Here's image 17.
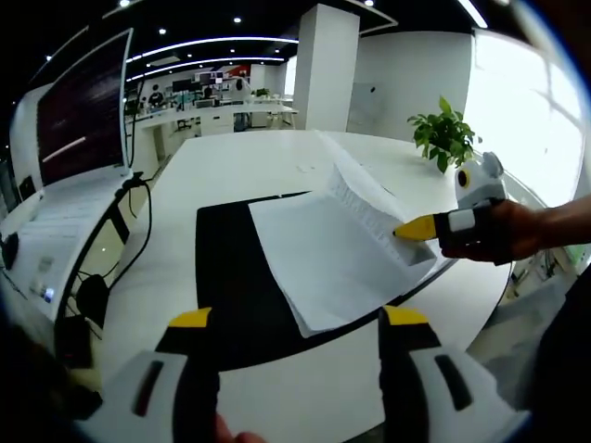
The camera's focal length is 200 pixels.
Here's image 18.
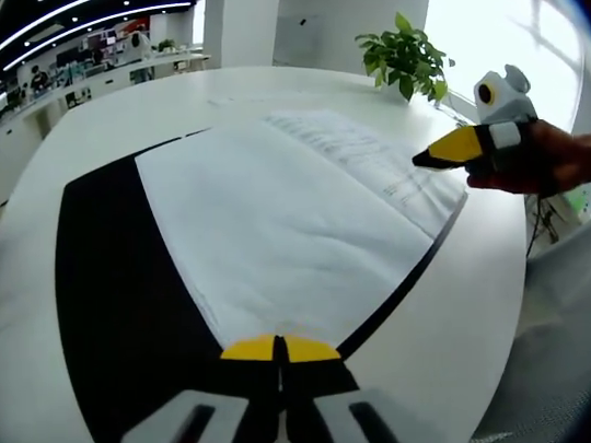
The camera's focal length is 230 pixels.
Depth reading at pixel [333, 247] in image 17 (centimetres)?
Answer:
31.5 centimeters from the camera.
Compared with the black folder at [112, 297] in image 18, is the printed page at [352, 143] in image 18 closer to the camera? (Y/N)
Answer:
N.
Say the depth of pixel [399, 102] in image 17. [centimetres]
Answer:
Roughly 226.5 centimeters from the viewpoint.
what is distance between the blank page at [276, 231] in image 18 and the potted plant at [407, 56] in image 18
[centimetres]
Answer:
Somewhere around 87.1 centimeters.
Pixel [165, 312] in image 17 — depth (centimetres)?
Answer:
Close to 19.7 centimeters.
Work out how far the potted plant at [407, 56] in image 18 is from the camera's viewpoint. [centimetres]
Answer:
I'd say 61.1 centimeters.
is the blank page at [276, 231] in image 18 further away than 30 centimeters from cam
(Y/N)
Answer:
N.
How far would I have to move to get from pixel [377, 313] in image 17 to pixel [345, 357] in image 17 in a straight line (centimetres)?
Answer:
Roughly 7.6 centimeters in a straight line.
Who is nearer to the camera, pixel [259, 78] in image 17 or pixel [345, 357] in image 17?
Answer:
The closer one is pixel [345, 357] in image 17.
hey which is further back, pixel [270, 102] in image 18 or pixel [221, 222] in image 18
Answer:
Pixel [270, 102] in image 18.
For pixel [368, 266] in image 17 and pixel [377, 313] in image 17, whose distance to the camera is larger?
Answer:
That would be pixel [368, 266] in image 17.
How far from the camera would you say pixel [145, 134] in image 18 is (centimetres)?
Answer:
Maybe 28.9 centimeters.
